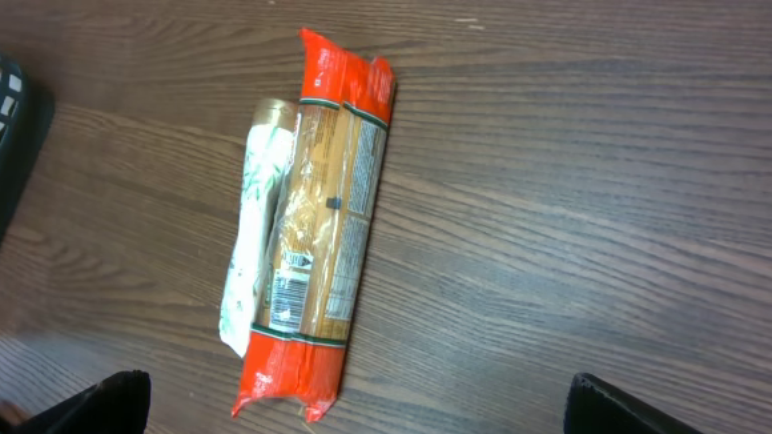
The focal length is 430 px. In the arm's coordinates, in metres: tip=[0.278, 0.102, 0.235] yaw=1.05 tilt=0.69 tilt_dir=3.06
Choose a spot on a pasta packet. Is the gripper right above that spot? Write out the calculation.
Pasta packet: pixel (318, 241)
Spot straight below the gripper: (464, 341)
Error right in the image ≈ -0.101 m
Error up in the image ≈ 0.075 m
Image right, in the arm's axes = (cos(yaw), sin(yaw)) = (cos(1.05), sin(1.05)) = (0.498, 0.867)
Image up, in the arm's axes = (-sin(yaw), cos(yaw)) = (-0.867, 0.498)
Move = error right · image right + error up · image up = -0.101 · (0.498, 0.867) + 0.075 · (-0.867, 0.498) = (-0.115, -0.050) m
New position = tip + move = (0.278, 0.102) + (-0.115, -0.050) = (0.163, 0.052) m
Length of the move = √((-0.115)² + (-0.050)²) = 0.125 m
Lined up (within 0.02 m)? 0.125 ≥ 0.02, so no
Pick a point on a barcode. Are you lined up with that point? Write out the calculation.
Barcode: pixel (288, 281)
Spot straight below the gripper: (464, 341)
Error right in the image ≈ -0.120 m
Error up in the image ≈ 0.044 m
Image right, in the arm's axes = (cos(yaw), sin(yaw)) = (cos(1.05), sin(1.05)) = (0.498, 0.867)
Image up, in the arm's axes = (-sin(yaw), cos(yaw)) = (-0.867, 0.498)
Move = error right · image right + error up · image up = -0.120 · (0.498, 0.867) + 0.044 · (-0.867, 0.498) = (-0.098, -0.082) m
New position = tip + move = (0.278, 0.102) + (-0.098, -0.082) = (0.180, 0.020) m
Length of the move = √((-0.098)² + (-0.082)²) = 0.128 m
Lined up (within 0.02 m)? 0.128 ≥ 0.02, so no
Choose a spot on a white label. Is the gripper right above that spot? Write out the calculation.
White label: pixel (356, 228)
Spot straight below the gripper: (464, 341)
Error right in the image ≈ -0.079 m
Error up in the image ≈ 0.089 m
Image right, in the arm's axes = (cos(yaw), sin(yaw)) = (cos(1.05), sin(1.05)) = (0.498, 0.867)
Image up, in the arm's axes = (-sin(yaw), cos(yaw)) = (-0.867, 0.498)
Move = error right · image right + error up · image up = -0.079 · (0.498, 0.867) + 0.089 · (-0.867, 0.498) = (-0.117, -0.024) m
New position = tip + move = (0.278, 0.102) + (-0.117, -0.024) = (0.161, 0.078) m
Length of the move = √((-0.117)² + (-0.024)²) = 0.119 m
Lined up (within 0.02 m)? 0.119 ≥ 0.02, so no
